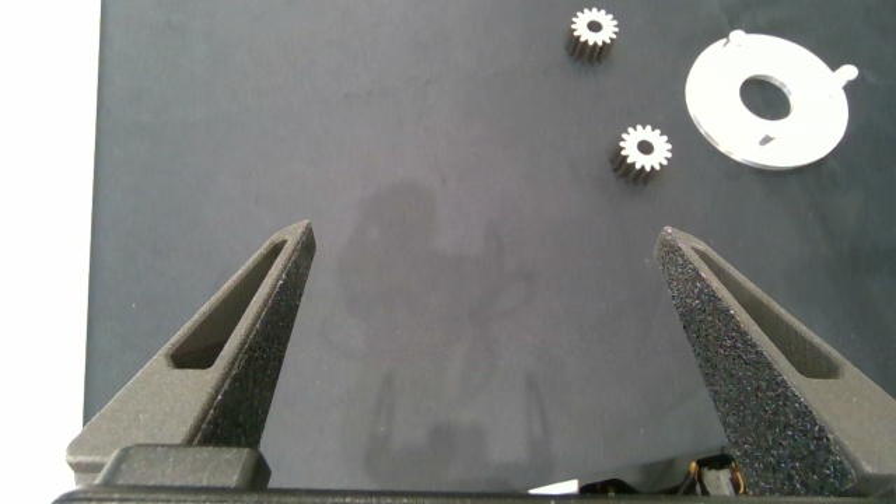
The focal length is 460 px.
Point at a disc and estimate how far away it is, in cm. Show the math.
Position in the image: (798, 135)
Edges: (687, 75), (845, 128)
Size in pixels = sqrt((845 - 687)**2 + (128 - 75)**2) = 167 px
Real size ~ 14.2 cm
Distance = focal length * real size / size in pixels = 460 * 14.2 / 167 = 39.1 cm
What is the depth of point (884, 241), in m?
0.373
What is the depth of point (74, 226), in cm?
37.1
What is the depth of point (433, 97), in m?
0.412
